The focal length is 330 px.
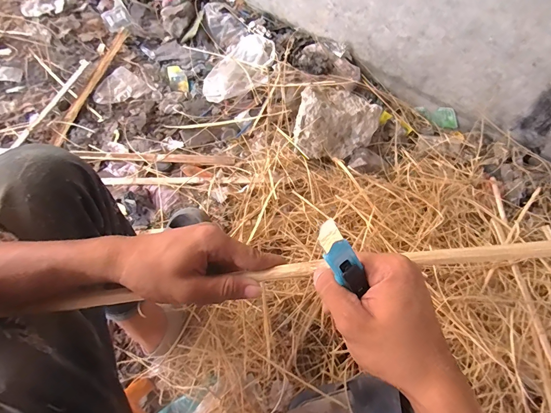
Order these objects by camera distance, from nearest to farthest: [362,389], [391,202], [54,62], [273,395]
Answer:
1. [362,389]
2. [273,395]
3. [391,202]
4. [54,62]

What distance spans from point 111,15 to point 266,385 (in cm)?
117.9

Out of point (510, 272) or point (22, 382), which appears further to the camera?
point (510, 272)

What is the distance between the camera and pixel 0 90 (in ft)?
3.12

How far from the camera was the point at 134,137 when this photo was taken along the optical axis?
91.3 cm

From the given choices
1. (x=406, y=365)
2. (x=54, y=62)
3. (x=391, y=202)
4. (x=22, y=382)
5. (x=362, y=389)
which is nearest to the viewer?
(x=406, y=365)

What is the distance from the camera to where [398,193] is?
80.7 centimetres

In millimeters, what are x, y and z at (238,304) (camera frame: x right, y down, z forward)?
(-82, 224, 746)

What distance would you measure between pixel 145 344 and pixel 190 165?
0.44 meters

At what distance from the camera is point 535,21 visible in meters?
0.63

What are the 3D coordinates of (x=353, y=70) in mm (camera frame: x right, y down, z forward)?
(232, -402, 958)

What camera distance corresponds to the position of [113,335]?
755 mm

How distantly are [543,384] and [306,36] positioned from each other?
3.491 ft

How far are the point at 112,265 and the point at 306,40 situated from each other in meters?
0.92

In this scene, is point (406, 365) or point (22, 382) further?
point (22, 382)

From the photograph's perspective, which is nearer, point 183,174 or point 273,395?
point 273,395

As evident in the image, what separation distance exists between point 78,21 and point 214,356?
3.621 ft

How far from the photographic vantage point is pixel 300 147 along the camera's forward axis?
2.804 feet

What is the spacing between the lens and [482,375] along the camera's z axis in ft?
2.18

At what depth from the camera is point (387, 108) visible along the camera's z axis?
0.94 m

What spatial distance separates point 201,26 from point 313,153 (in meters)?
0.58

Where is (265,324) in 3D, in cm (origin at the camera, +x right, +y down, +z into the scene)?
(-2.2, 26.1, 72.3)

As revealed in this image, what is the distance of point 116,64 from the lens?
3.294ft
